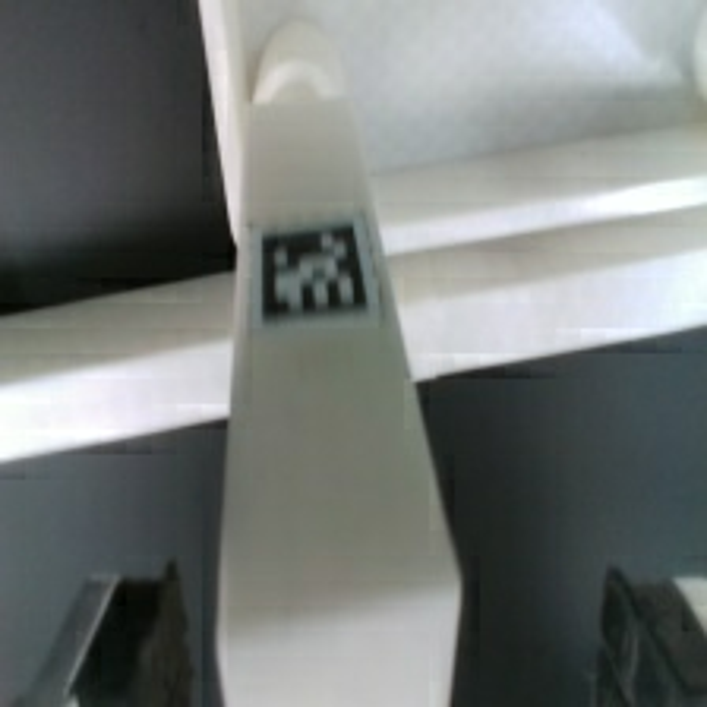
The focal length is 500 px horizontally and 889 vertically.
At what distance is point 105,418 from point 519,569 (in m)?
0.215

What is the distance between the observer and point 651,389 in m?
0.246

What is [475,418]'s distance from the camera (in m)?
0.244

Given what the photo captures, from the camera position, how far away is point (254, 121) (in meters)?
0.140

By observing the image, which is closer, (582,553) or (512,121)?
(512,121)

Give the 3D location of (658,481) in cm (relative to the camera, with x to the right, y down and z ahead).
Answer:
(15.9, 4.0, 26.7)

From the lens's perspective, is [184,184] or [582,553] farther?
[582,553]

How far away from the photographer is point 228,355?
7.37 inches

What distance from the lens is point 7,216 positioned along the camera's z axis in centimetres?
19.7

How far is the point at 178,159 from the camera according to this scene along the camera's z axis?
7.61 inches

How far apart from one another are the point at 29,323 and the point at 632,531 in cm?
30.2

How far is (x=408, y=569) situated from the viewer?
66 mm

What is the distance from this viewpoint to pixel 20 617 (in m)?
0.269

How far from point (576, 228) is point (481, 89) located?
46 millimetres

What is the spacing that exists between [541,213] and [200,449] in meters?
0.164

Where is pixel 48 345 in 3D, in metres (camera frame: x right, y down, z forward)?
(-0.120, -0.001, 0.194)

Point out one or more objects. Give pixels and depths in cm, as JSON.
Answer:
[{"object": "leg", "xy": [317, 411], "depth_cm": 8.0}]

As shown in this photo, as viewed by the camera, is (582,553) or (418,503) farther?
(582,553)
